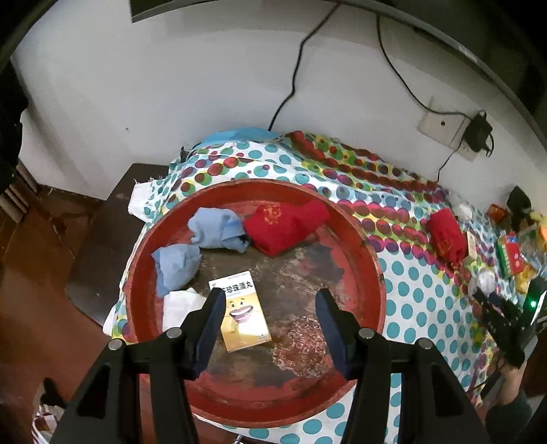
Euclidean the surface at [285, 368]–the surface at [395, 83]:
19 inches
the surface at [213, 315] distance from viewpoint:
4 inches
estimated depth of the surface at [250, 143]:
14 inches
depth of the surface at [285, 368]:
9 inches
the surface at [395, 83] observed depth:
10 inches
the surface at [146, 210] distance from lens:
18 inches
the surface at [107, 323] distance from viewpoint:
13 inches
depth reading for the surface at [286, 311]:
10 inches
